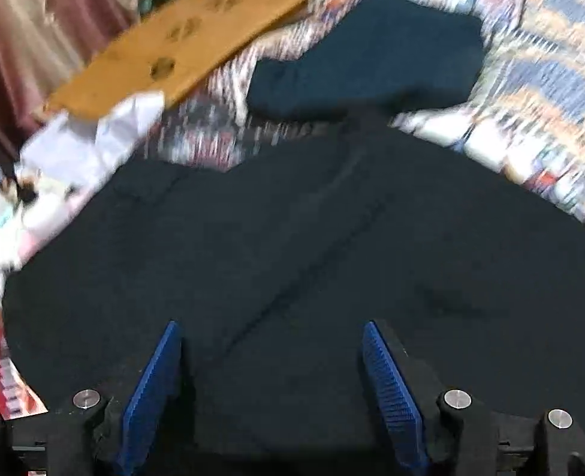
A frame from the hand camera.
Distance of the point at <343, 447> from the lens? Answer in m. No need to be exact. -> Approximately 0.11 meters
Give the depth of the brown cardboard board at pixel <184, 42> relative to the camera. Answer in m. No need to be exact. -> Approximately 0.58 meters
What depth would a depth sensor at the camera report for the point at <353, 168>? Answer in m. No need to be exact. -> Approximately 0.19 meters
